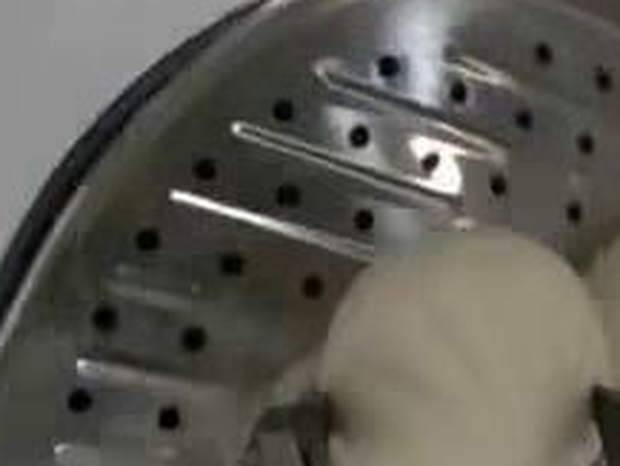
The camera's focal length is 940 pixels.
Input: Please report the distance between the lens and the spot at pixel (312, 241).
Output: 28.1 cm
Input: What's the depth of the spot at pixel (424, 41) in this frame?
Output: 28.6 cm
Input: Is the spot at pixel (47, 253) set back farther from the camera than the spot at pixel (541, 24)? True or false?
Output: false
Input: Tell me how far into the scene the spot at pixel (578, 135) sits, measured from the camera.
Output: 30.3 cm
Input: Camera-to-spot at pixel (261, 112) range?
Output: 27.4 cm
Input: What is the distance between the camera and the spot at pixel (347, 107)?
Output: 28.1 cm
Input: Taking depth into account, what's the distance between the spot at pixel (312, 241) and the spot at pixel (347, 107)?
Output: 4.1 cm
